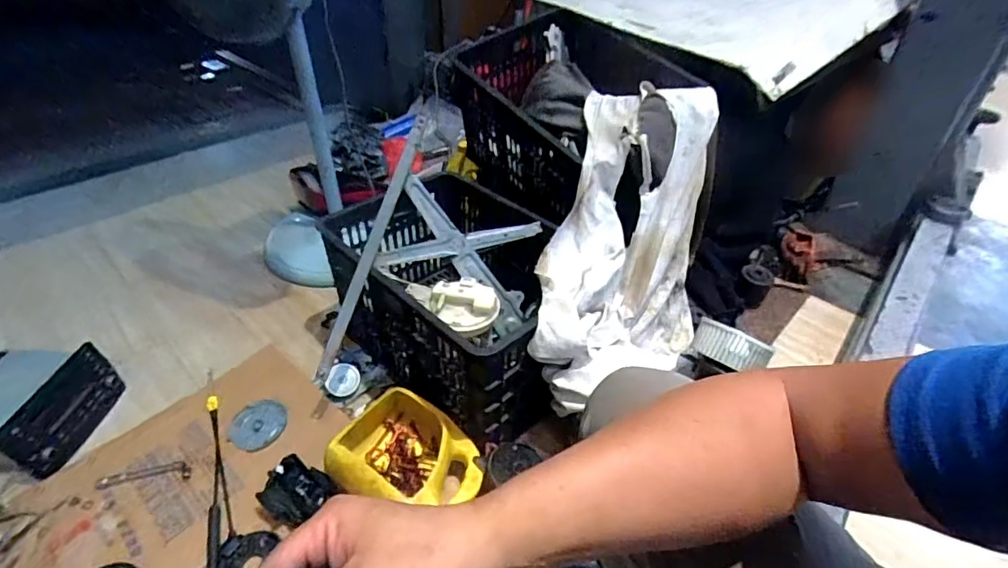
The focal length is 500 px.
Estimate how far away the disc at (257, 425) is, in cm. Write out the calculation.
Edge pixels: (229, 426), (286, 425)
True size ≈ 10.4 cm
Size in pixels = √((286 − 229)² + (426 − 425)²) = 57 px
Depth = focal length × true size / size in pixels = 500 × 10.4 / 57 = 91.2 cm
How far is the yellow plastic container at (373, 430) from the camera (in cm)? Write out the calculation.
Edge pixels: (324, 452), (479, 452)
True size ≈ 25.2 cm
Size in pixels = 479 − 324 = 155 px
Depth = focal length × true size / size in pixels = 500 × 25.2 / 155 = 81.3 cm
